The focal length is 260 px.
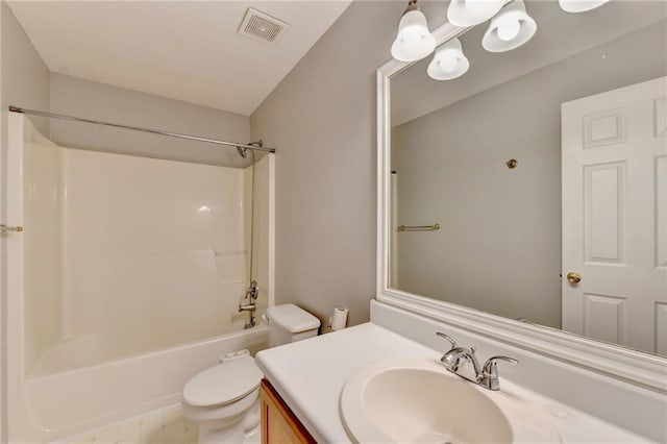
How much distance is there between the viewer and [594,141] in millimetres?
626

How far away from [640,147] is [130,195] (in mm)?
2866

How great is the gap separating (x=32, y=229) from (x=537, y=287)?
2.45 m

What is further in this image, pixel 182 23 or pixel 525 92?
pixel 182 23

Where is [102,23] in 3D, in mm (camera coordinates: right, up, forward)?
(-1308, 1125, 1484)

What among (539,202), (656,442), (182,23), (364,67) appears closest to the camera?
(656,442)

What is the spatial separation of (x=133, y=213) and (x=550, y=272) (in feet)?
8.93

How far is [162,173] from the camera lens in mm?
2314

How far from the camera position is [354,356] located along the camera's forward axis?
809 millimetres

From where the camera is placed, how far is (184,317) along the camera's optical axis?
227cm

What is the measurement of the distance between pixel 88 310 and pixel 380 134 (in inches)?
95.9

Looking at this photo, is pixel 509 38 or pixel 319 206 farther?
pixel 319 206

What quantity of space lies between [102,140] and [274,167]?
1448 mm

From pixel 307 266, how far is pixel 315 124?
35.1 inches

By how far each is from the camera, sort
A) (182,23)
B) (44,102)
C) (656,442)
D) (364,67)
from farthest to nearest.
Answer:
(44,102) > (182,23) > (364,67) > (656,442)

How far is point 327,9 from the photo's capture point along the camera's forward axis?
1388 millimetres

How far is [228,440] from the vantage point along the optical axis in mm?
1331

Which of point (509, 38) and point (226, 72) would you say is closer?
point (509, 38)

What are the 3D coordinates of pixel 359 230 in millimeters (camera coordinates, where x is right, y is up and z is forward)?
(126, -44, 1288)

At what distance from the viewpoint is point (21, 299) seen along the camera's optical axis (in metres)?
1.35

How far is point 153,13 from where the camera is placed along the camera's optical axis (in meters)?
1.41

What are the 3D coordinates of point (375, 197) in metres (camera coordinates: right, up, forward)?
(0.19, 0.11, 1.19)

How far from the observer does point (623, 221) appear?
582mm
